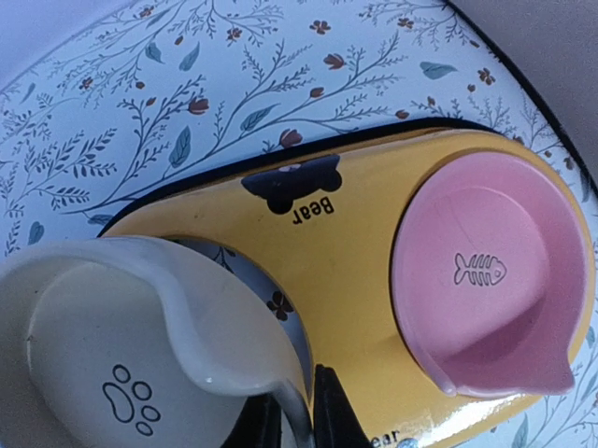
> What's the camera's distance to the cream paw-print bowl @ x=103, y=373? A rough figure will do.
It's roughly 0.09 m from the lens.
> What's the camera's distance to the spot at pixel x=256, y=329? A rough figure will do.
It's roughly 0.08 m from the lens.
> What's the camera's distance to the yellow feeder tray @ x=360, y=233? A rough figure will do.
It's roughly 0.14 m from the lens.
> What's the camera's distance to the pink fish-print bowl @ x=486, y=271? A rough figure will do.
It's roughly 0.16 m from the lens.
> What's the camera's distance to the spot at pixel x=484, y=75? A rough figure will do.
It's roughly 0.21 m from the lens.
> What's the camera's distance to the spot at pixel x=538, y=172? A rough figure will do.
It's roughly 0.14 m from the lens.
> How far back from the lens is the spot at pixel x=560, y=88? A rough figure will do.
Roughly 0.17 m.
